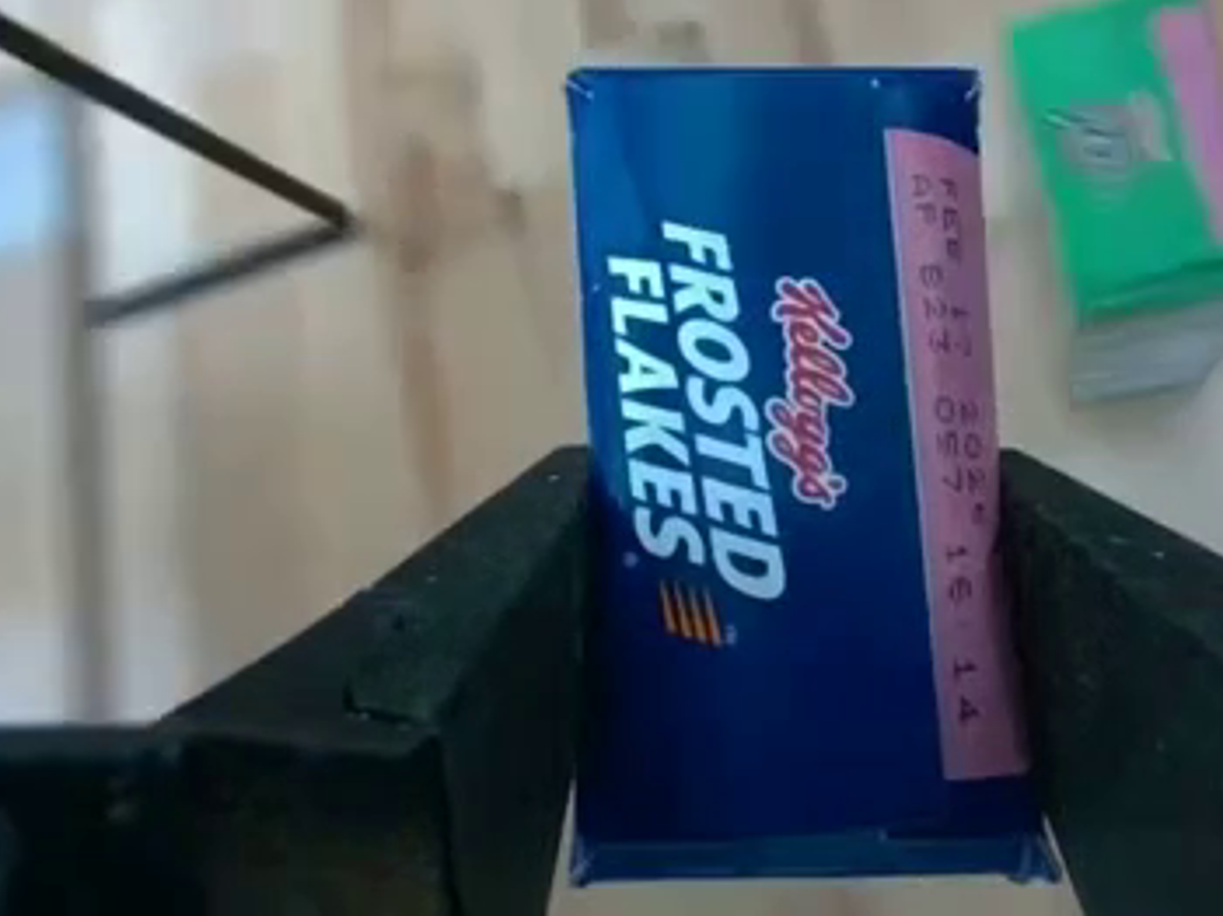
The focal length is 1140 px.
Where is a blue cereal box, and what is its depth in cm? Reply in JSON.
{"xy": [805, 739], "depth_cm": 8.5}
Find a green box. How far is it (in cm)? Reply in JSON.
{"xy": [1147, 162], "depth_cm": 23.6}
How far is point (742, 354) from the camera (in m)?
0.092
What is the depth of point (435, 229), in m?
0.426
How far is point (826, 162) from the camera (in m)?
0.095
